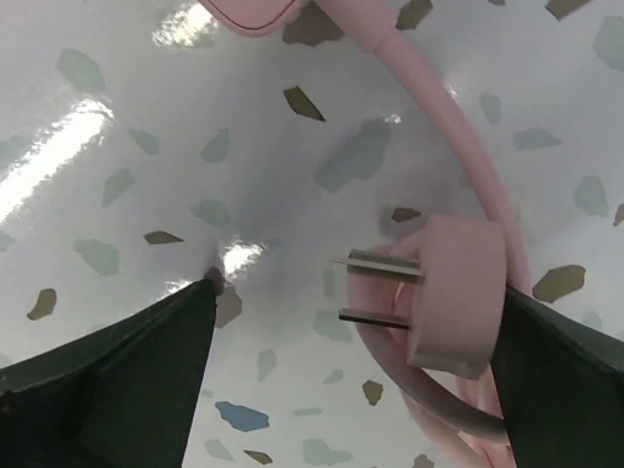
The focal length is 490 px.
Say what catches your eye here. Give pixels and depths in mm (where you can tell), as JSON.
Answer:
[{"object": "coiled pink cable", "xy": [489, 448]}, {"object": "pink plug", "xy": [446, 295], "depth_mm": 109}]

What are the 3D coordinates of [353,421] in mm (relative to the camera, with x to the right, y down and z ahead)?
(16, 73, 186)

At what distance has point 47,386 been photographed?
74mm

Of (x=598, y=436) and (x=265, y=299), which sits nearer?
(x=598, y=436)

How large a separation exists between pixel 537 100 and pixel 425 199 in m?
0.04

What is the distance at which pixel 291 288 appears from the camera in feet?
0.51

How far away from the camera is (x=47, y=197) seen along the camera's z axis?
0.459ft

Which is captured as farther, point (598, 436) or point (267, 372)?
point (267, 372)

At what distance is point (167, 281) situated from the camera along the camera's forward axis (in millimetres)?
154

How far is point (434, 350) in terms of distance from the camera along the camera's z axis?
112mm

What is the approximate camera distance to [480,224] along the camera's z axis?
117 mm

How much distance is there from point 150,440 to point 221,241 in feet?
0.20

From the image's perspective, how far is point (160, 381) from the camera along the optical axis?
11.2 centimetres

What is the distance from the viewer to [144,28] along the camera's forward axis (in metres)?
0.12

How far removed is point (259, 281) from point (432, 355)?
2.50 inches

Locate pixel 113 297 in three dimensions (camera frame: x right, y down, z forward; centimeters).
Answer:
(-6.2, 2.0, 15.6)

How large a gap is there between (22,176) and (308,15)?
88mm

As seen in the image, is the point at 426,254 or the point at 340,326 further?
the point at 340,326
